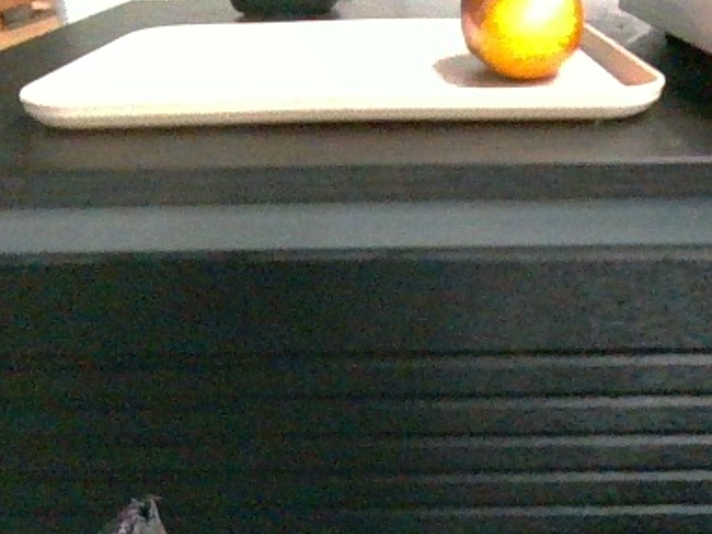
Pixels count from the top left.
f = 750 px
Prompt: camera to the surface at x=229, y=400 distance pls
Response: 340 mm.

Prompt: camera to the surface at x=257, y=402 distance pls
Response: 340 mm.

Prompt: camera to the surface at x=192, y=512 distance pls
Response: 366 mm.

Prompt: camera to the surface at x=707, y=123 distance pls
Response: 335 mm.

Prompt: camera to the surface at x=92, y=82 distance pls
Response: 438 mm.

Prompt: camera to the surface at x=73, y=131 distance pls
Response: 367 mm.

